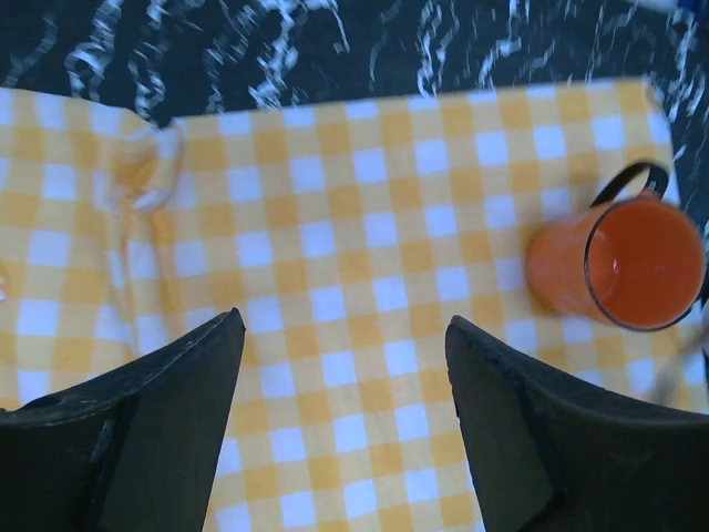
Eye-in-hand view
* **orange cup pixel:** <620, 272>
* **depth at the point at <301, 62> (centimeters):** 35.1
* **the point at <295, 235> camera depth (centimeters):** 34.4
